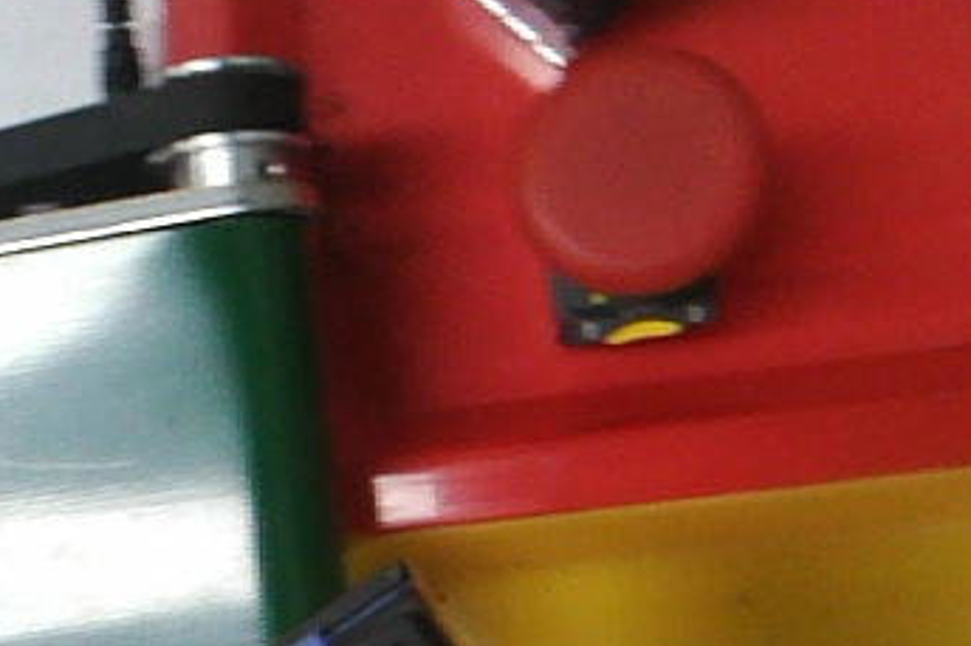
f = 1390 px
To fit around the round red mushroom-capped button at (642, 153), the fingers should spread 3.6 cm.
